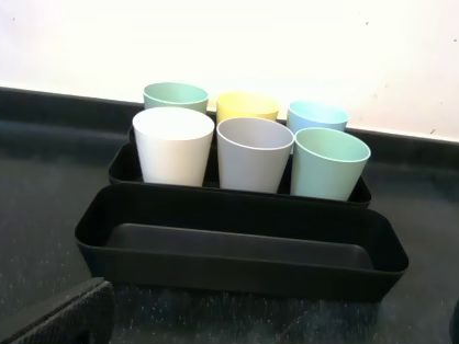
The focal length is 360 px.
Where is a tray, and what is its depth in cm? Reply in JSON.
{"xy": [166, 236], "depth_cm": 34.2}
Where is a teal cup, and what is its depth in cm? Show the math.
Position in the image: (314, 173)
Opposite edges: (293, 159), (362, 167)
Size in pixels = √((362 - 293)² + (167 - 159)²) = 69 px
Actual size ≈ 7.1 cm
Depth = focal length · actual size / size in pixels = 360 · 7.1 / 69 = 37.0 cm
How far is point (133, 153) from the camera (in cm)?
39.9
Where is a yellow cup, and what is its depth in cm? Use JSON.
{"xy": [239, 104], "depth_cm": 47.3}
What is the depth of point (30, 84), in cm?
48.7
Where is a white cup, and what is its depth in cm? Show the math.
Position in the image: (174, 129)
Opposite edges: (137, 142), (209, 148)
Size in pixels = √((209 - 137)² + (148 - 142)²) = 72 px
Actual size ≈ 6.9 cm
Depth = focal length · actual size / size in pixels = 360 · 6.9 / 72 = 34.5 cm
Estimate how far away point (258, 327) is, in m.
0.274
